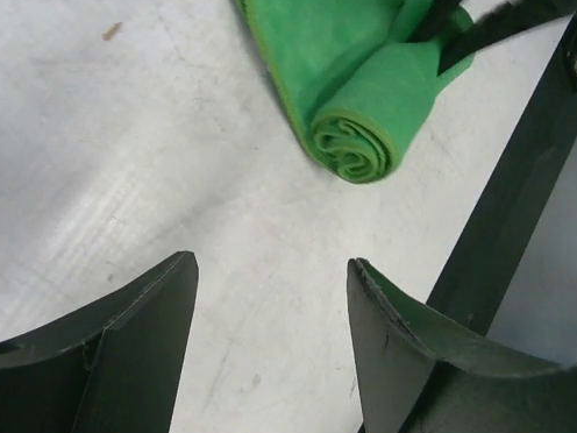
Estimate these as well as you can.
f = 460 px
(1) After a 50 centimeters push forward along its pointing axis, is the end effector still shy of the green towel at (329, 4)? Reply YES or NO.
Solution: NO
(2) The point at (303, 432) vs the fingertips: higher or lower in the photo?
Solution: lower
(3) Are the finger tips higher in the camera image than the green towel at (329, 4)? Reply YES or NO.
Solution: NO
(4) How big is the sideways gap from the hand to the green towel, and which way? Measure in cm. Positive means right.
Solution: +3.1
